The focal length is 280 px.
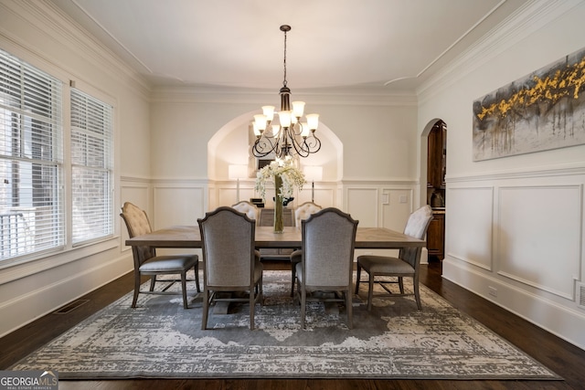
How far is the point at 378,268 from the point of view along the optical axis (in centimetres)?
263

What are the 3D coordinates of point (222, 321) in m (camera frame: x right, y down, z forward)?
(-0.61, 1.10, 2.39)

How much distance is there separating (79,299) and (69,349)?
1.15 metres

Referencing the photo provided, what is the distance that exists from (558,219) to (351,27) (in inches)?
98.8

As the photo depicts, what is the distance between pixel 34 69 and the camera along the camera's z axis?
2441 millimetres

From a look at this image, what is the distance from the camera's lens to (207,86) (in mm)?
4418

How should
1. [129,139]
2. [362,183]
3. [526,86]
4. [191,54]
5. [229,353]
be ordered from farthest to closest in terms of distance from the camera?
[362,183]
[129,139]
[191,54]
[526,86]
[229,353]

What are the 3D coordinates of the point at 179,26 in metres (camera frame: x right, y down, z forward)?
(-1.14, -1.69, 2.77)

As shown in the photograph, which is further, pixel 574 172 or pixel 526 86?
pixel 526 86

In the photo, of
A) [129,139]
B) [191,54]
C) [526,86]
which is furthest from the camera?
[129,139]

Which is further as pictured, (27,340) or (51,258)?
(51,258)

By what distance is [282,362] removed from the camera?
1832mm

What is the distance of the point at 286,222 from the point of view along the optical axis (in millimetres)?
4699

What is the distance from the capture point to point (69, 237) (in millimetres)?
2805

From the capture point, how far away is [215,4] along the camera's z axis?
7.91ft

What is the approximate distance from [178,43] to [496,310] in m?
4.35

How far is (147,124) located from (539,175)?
201 inches

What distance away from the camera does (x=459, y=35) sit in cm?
292

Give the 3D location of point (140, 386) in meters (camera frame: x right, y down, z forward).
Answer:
(-0.89, 1.13, 1.62)

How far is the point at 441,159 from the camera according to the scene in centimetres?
487

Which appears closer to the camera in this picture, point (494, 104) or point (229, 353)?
point (229, 353)

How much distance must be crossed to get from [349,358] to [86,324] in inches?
85.3

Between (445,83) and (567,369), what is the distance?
11.2 feet
